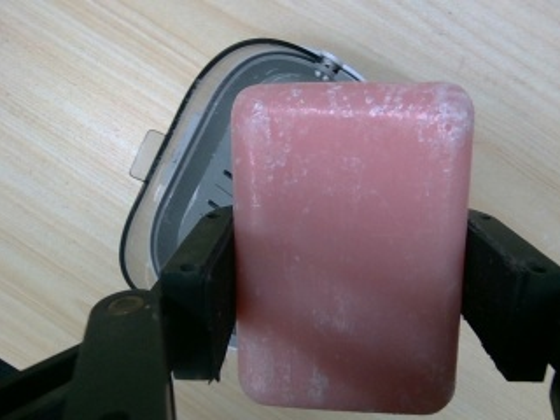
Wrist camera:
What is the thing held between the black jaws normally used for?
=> Washing hands or body
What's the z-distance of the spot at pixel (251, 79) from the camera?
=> 16.2 cm
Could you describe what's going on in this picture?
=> A black gripper holds a pink bar of soap with whitish marks on its surface. Behind it, a grey container with a clear rim and slots in its base sits on a light wood-grain surface.
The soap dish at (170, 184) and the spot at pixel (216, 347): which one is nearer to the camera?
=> the spot at pixel (216, 347)
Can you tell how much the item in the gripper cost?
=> No, the photo doesn't show its price.
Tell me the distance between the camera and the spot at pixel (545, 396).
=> 19.9 cm
